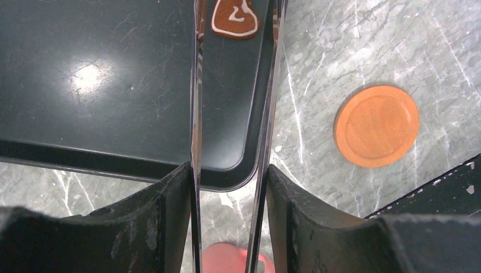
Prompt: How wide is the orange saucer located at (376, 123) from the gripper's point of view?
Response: around 90 mm

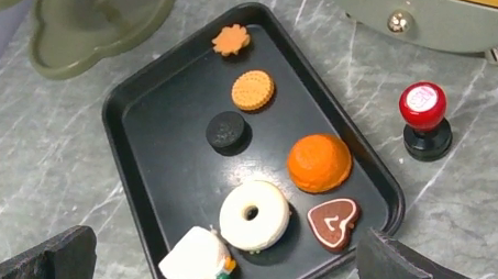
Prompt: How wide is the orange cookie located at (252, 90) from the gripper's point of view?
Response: around 49 mm

